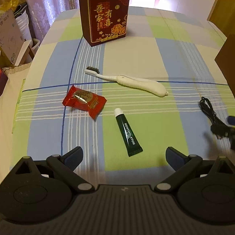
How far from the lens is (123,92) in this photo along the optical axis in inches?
10.42

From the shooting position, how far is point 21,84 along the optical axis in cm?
61.0

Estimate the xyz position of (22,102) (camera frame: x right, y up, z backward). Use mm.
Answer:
(-221, 34, -256)

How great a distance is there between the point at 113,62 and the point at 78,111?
143 mm

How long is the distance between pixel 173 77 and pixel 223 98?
14.8 centimetres

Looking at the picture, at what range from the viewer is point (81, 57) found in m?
0.306

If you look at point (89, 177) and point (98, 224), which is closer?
point (98, 224)

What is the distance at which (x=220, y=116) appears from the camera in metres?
0.243

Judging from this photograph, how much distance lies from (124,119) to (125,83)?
8.2 cm

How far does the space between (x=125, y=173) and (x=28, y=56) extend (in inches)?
52.75

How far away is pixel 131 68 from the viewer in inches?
11.46

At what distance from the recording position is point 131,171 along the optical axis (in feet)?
0.667

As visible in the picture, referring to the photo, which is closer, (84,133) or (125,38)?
(84,133)

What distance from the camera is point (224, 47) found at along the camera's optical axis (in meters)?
0.261

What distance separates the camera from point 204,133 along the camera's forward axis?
0.746 feet

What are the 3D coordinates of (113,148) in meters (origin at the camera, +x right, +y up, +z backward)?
(-0.007, -0.051, -0.219)

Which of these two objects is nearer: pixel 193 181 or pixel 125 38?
pixel 193 181
